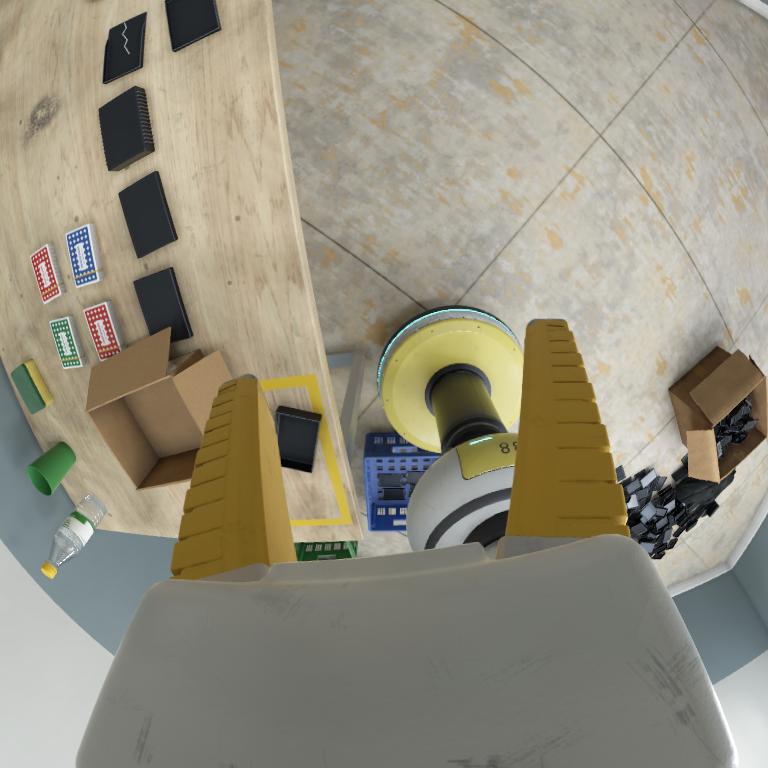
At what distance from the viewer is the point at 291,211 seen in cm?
39.7

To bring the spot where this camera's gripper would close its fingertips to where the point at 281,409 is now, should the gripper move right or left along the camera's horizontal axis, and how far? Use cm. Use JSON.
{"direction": "left", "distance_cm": 14.5}

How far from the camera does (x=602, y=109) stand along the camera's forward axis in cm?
88.8

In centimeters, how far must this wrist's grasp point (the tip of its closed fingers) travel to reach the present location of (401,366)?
87.2

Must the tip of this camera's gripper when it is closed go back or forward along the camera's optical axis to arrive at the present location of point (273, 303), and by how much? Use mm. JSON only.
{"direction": "forward", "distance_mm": 279}

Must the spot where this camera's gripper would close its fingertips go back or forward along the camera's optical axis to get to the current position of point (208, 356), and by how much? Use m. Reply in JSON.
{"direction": "forward", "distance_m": 0.265}

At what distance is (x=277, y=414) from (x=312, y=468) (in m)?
0.10

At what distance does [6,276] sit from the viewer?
40.9 centimetres

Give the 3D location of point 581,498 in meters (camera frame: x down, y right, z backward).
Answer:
(0.022, 0.038, -0.062)

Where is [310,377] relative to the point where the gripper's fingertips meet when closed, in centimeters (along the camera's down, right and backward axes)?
(-0.4, -10.2, -32.3)

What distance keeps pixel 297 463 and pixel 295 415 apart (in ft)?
0.31

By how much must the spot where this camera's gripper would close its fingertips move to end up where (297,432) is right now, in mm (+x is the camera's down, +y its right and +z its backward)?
(75, -129, -360)

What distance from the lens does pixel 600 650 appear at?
29mm

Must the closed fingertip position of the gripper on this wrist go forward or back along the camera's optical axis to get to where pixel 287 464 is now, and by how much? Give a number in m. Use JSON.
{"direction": "forward", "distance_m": 0.373}

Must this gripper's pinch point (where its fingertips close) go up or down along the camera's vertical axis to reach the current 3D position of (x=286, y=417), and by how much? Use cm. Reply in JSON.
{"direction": "down", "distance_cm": 5.2}

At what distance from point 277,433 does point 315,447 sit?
0.06 meters

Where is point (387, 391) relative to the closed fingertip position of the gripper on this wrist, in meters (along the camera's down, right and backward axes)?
(0.026, 0.006, -0.910)

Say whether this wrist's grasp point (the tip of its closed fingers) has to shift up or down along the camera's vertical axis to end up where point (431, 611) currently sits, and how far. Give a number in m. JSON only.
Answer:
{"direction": "down", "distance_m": 0.033}

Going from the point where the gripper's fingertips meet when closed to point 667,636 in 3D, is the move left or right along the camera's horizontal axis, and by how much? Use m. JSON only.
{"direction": "right", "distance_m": 0.029}

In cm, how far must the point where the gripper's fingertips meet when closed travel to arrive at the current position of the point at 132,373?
41.4
